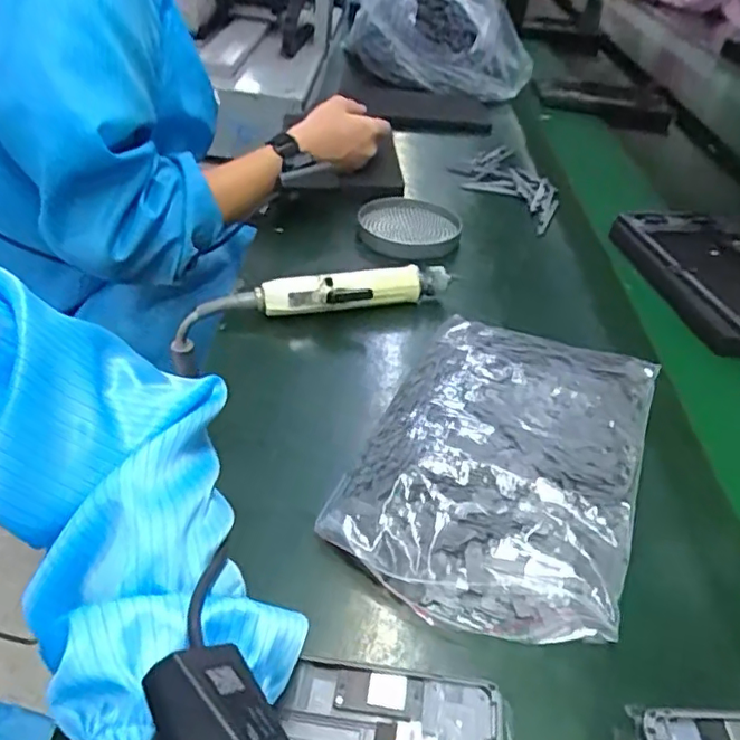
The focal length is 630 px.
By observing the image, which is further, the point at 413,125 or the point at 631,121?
the point at 631,121

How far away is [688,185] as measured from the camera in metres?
1.039

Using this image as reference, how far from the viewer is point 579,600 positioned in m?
0.348

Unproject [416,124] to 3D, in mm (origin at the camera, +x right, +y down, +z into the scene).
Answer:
(77, -398, 1051)

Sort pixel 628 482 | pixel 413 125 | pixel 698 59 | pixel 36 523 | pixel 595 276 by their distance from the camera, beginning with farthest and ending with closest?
pixel 698 59 → pixel 413 125 → pixel 595 276 → pixel 628 482 → pixel 36 523

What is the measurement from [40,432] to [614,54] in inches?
63.69

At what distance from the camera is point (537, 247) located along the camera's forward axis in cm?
72.6

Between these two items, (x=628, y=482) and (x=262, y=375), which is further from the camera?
(x=262, y=375)

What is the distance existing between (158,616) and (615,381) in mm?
379

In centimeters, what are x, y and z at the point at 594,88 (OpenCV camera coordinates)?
(45.1, -56.1, 128.1)

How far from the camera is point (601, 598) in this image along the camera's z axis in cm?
34.5

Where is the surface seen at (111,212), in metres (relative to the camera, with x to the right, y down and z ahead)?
(-0.243, -0.147, 0.613)

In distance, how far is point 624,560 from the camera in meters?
0.375

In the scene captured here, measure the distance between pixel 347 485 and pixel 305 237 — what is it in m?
0.438

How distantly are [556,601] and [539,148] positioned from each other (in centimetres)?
94.6

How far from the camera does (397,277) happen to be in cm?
58.0

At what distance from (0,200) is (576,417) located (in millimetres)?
596

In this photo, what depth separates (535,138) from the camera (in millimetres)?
1122

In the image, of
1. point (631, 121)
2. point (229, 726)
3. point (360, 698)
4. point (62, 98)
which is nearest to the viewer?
point (229, 726)

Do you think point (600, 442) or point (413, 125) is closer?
point (600, 442)

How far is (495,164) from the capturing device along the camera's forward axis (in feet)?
3.008

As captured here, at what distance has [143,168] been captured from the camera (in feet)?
2.015

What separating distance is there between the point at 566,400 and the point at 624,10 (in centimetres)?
222.3
